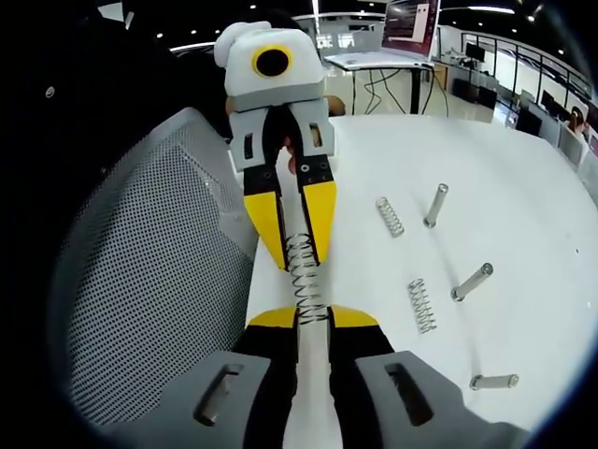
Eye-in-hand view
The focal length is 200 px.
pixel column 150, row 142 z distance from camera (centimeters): 15.0
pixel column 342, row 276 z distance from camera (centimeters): 18.9
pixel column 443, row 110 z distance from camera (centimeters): 202.1
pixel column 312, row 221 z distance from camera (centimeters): 11.7
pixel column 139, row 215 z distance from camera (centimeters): 13.7
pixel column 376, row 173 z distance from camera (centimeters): 28.2
